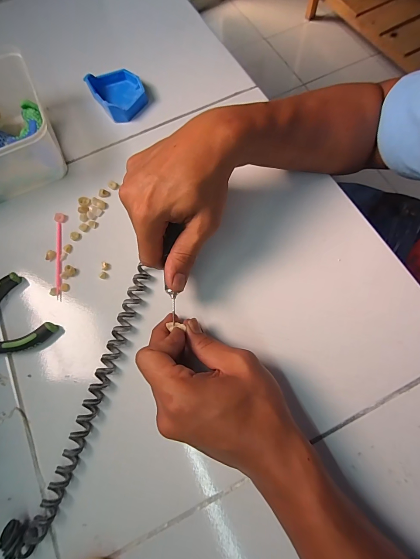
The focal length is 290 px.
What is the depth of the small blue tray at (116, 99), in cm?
39.7
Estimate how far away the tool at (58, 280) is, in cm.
32.6
